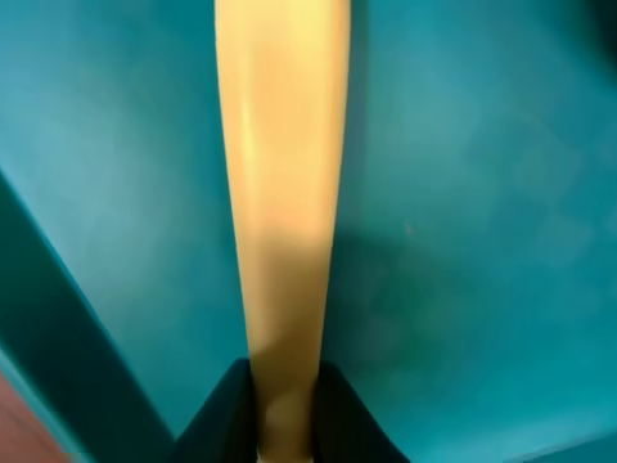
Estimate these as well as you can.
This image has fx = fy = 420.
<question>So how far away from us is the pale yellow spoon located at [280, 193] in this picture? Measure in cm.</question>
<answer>7.1 centimeters</answer>
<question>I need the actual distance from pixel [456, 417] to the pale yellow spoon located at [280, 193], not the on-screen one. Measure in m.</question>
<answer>0.085 meters</answer>
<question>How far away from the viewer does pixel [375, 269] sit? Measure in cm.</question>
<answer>9.6 centimeters</answer>
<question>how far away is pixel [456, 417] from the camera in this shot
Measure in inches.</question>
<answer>4.5 inches</answer>
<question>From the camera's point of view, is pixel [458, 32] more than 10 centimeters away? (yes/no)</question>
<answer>No</answer>
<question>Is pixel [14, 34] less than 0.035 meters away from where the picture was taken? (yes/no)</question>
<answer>No</answer>
